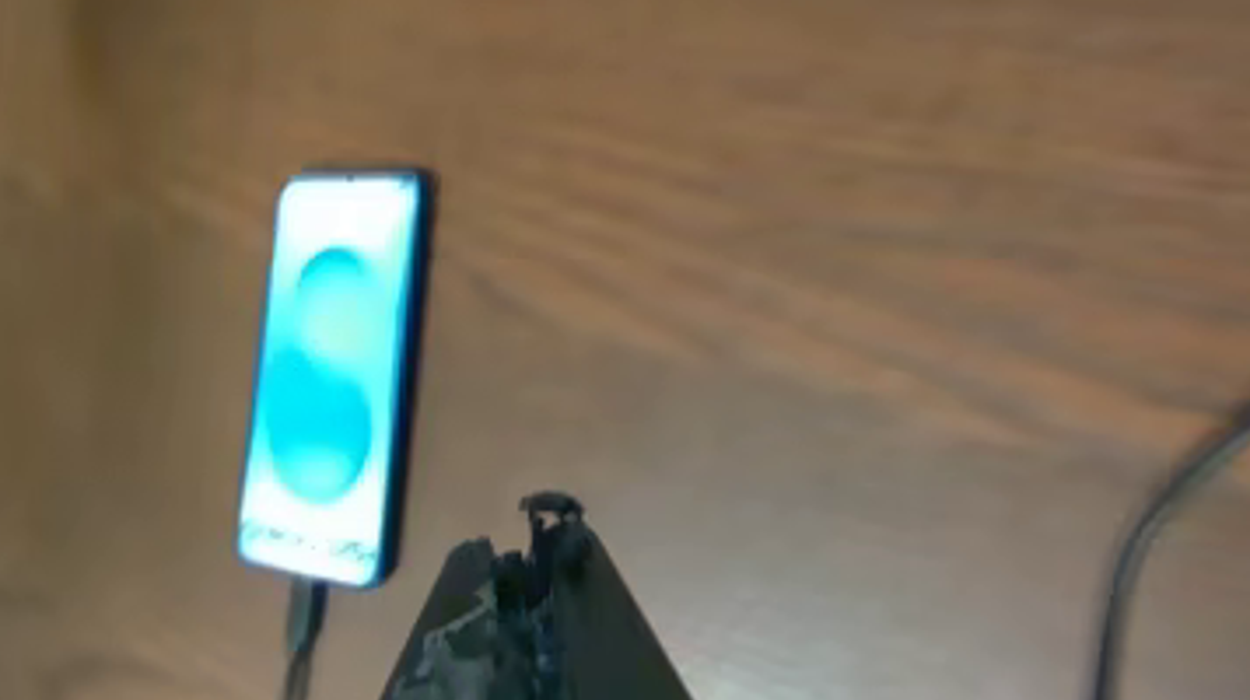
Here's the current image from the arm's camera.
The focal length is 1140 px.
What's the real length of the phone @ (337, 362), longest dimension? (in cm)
around 15.6 centimeters
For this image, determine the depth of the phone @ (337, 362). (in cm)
around 44.5 centimeters
